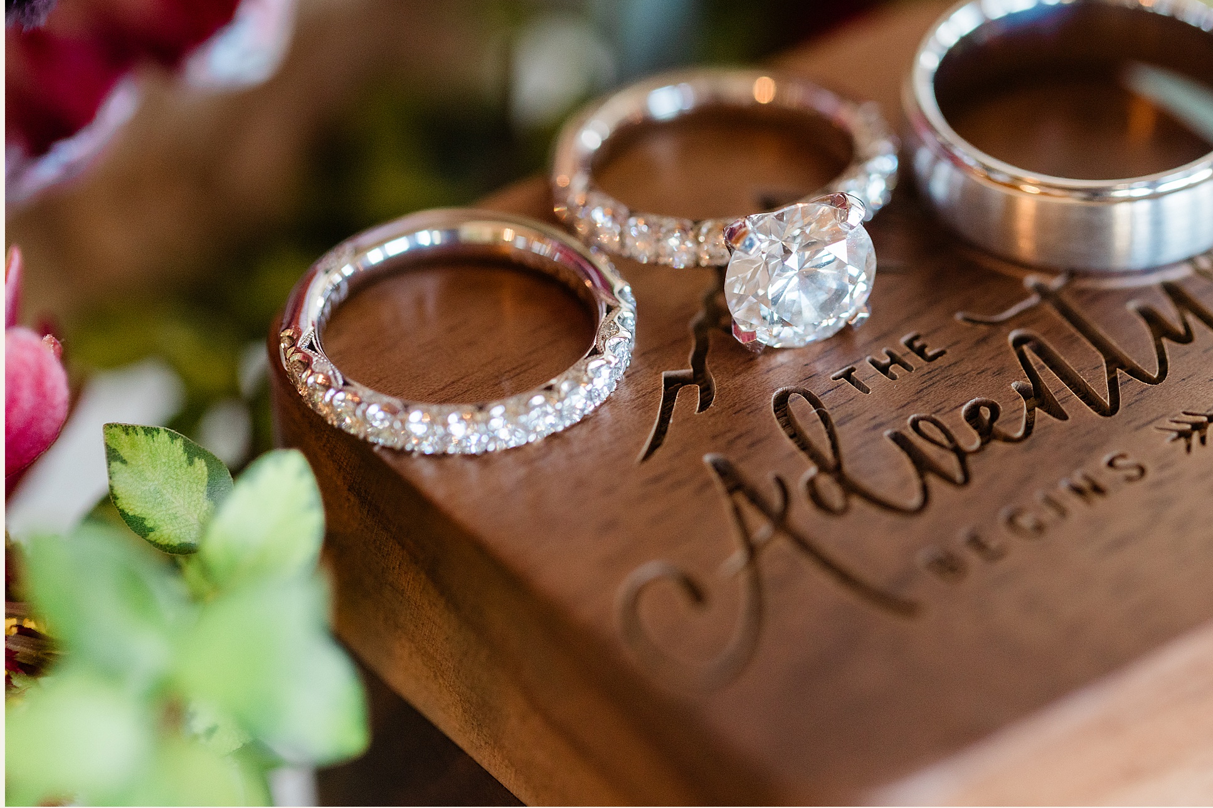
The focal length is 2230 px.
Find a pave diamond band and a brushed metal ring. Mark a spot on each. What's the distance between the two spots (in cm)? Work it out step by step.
Pave diamond band: at (477, 416), depth ≈ 12.1 cm
Brushed metal ring: at (1093, 204), depth ≈ 12.8 cm
Difference in the image plane ≈ 3.6 cm
Depth difference = 12.8 - 12.1 = 0.7 cm
Total distance = √(difference in the image plane² + depth difference²) = √(3.6² + 0.7²) = 3.7 cm
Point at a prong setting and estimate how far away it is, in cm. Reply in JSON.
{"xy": [800, 272], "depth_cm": 12.5}
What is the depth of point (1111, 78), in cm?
14.8
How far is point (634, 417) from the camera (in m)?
0.12
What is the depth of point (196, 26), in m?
0.15
